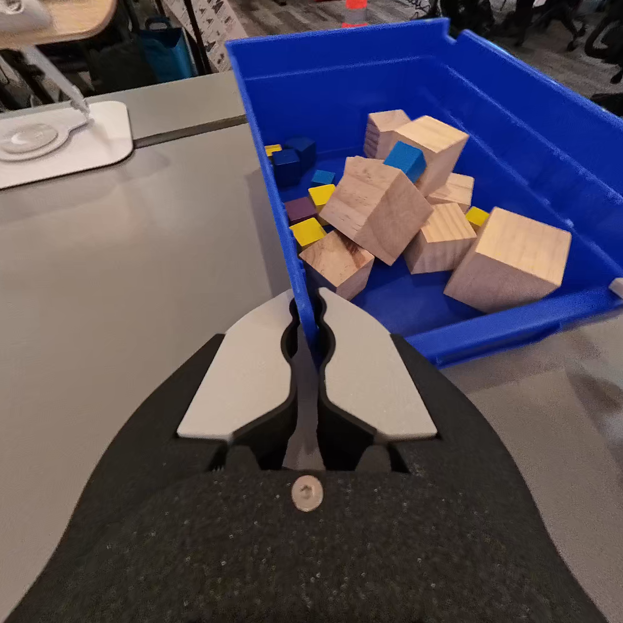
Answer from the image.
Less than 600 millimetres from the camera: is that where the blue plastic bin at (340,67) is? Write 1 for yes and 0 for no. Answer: 1
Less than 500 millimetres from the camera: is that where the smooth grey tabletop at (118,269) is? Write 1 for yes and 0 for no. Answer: 1
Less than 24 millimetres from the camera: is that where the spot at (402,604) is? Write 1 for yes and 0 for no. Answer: 0
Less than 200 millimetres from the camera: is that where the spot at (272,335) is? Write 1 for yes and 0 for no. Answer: 1
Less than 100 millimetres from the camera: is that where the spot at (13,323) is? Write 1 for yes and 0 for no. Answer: 0
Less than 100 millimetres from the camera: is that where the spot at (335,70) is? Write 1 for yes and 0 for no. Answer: 0
